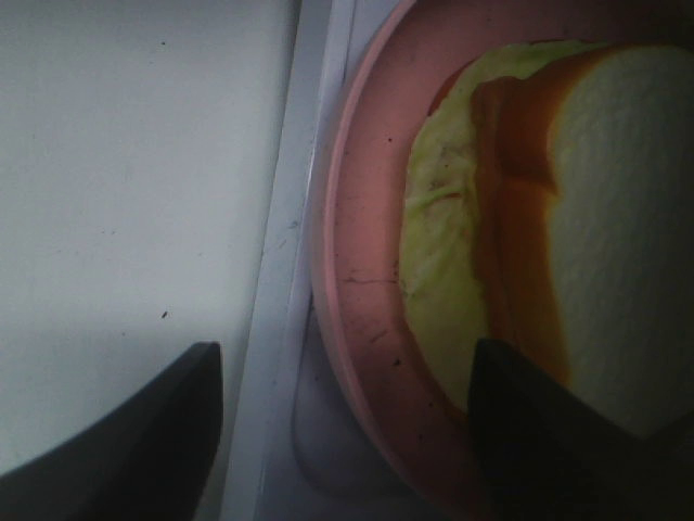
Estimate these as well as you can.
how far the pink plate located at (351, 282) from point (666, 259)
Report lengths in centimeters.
10.9 centimeters

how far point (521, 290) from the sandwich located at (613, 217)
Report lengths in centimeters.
3.8 centimeters

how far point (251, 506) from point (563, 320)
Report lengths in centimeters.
11.8 centimeters

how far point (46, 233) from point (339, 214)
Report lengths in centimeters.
9.9 centimeters

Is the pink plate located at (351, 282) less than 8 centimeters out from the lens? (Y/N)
N

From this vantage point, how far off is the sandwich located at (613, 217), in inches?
7.1 inches

